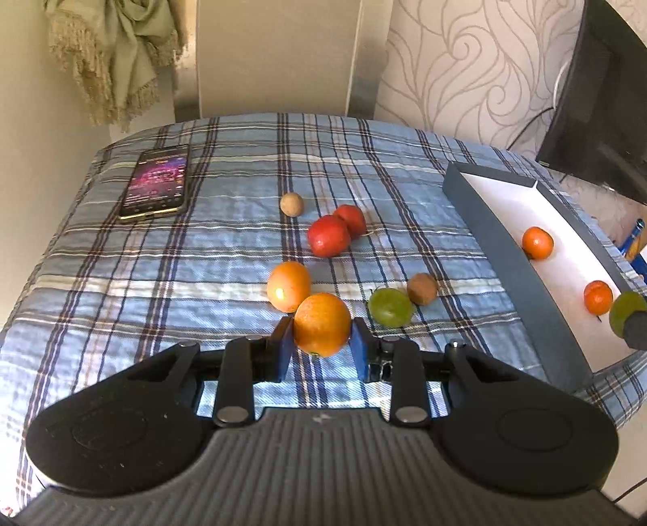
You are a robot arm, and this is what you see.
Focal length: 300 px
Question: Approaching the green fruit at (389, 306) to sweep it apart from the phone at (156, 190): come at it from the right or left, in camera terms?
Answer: left

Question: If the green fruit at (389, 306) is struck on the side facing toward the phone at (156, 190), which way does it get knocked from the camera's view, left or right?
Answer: right

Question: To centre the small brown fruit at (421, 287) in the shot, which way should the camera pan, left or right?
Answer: right

